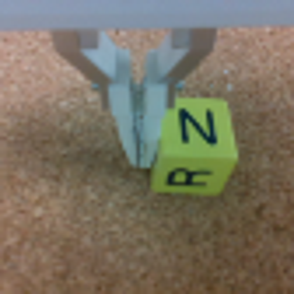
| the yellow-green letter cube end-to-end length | 4.8 centimeters |
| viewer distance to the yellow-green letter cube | 17.0 centimeters |
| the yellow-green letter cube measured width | 3.3 centimeters |
